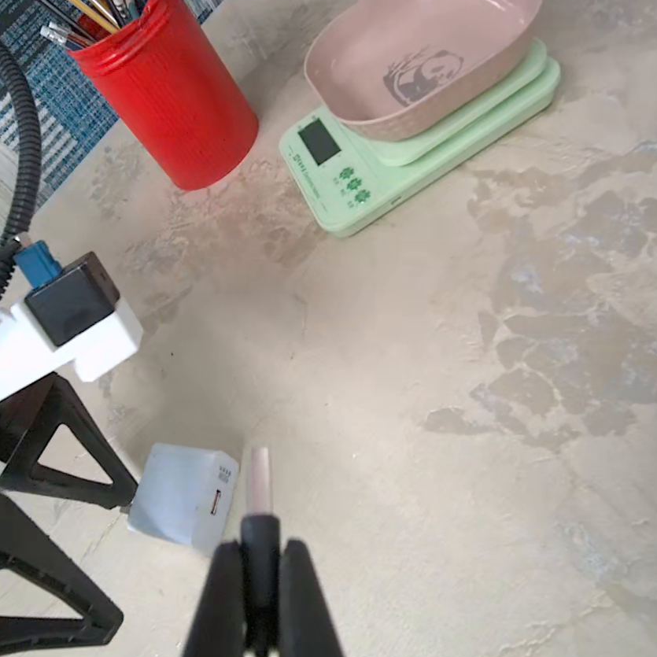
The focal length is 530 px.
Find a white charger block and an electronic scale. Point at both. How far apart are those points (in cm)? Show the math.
White charger block: pixel (183, 497), depth ≈ 31.4 cm
Electronic scale: pixel (388, 171), depth ≈ 37.4 cm
Difference in the image plane ≈ 23.4 cm
Depth difference = 37.4 - 31.4 = 6.0 cm
Distance = √(difference in the image plane² + depth difference²) = √(23.4² + 6.0²) = 24.2 cm
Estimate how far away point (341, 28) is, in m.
0.423
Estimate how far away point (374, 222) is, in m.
0.384
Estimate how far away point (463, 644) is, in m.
0.228
